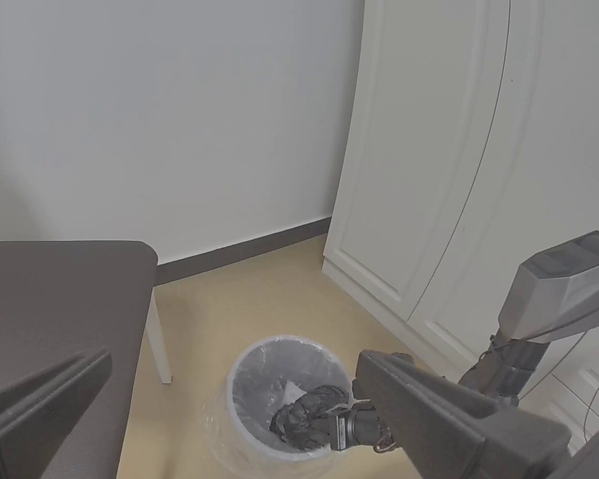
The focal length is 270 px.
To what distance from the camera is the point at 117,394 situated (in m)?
0.203

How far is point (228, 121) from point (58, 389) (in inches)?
32.33

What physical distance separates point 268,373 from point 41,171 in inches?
29.08

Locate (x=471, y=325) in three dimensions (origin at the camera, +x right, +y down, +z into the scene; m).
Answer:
(0.466, 0.227, 0.679)

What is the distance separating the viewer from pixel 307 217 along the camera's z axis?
122.6 cm

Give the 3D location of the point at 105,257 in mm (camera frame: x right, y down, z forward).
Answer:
(-293, 32, 345)

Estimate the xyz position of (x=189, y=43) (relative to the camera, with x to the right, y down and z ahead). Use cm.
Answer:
(-26.2, -51.5, 55.9)

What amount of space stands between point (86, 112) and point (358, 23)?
0.984 meters

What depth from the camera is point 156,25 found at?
1.583 feet

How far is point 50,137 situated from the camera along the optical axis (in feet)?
1.464

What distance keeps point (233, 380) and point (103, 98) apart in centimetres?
69.8

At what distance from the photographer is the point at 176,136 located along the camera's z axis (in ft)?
2.203

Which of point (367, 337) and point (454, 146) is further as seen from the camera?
point (367, 337)

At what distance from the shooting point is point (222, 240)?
0.978m

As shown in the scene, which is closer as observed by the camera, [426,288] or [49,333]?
[49,333]

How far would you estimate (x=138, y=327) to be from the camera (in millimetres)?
276

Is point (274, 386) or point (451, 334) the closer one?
point (274, 386)

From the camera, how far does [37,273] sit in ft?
0.909

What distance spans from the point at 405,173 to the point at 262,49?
1.799ft

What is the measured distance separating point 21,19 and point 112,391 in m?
0.755

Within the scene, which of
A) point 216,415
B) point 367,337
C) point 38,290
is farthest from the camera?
point 367,337

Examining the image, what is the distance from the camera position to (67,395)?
0.175 ft

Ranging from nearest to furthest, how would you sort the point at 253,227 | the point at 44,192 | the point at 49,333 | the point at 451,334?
the point at 49,333
the point at 44,192
the point at 451,334
the point at 253,227
